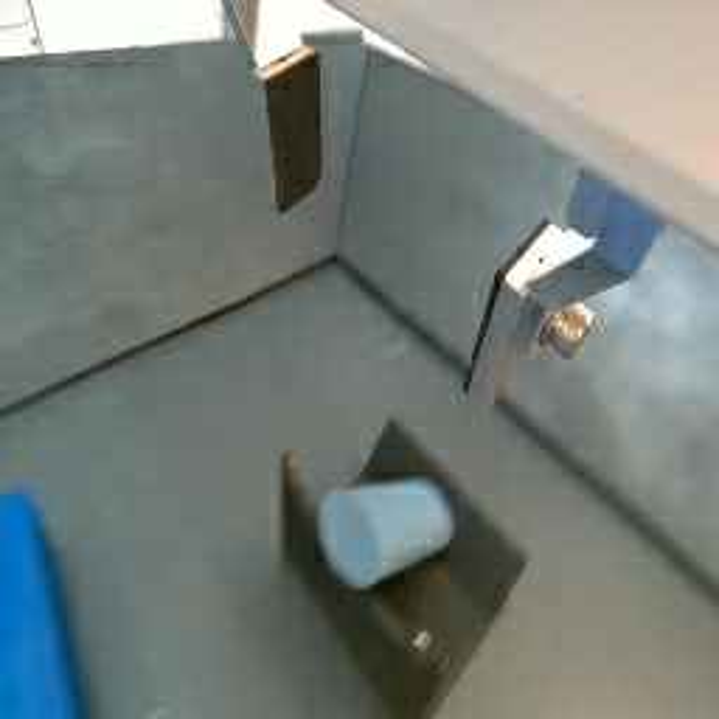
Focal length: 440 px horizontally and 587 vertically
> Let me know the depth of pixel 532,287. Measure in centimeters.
10.0
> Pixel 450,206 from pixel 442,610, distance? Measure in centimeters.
31.4
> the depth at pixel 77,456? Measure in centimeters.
33.1
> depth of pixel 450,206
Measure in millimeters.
470
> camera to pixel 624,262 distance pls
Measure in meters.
0.088
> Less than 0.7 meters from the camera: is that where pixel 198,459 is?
Yes.
